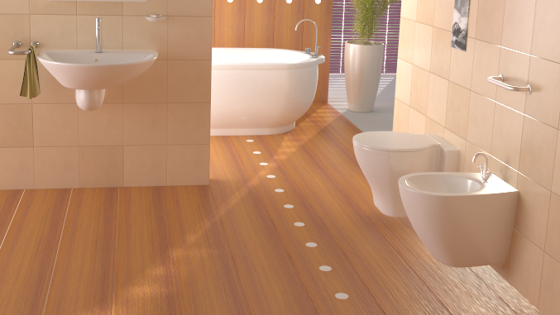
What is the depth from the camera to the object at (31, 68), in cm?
417.1
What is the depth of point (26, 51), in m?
4.12
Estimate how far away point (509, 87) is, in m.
3.32
